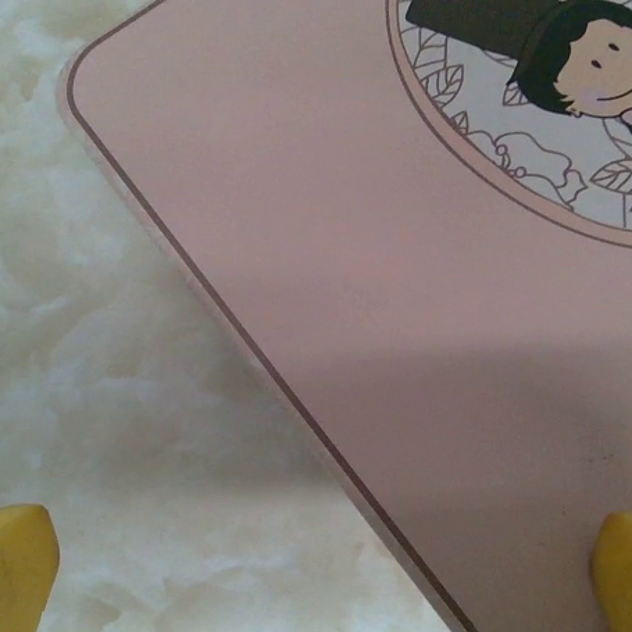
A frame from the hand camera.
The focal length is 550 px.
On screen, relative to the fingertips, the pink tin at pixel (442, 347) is higher.
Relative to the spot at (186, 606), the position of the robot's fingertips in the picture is higher.
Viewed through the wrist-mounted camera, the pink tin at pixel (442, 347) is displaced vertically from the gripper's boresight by 0.021 m up.
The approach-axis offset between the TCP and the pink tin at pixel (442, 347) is 0.031 m.
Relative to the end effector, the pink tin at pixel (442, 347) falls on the right.
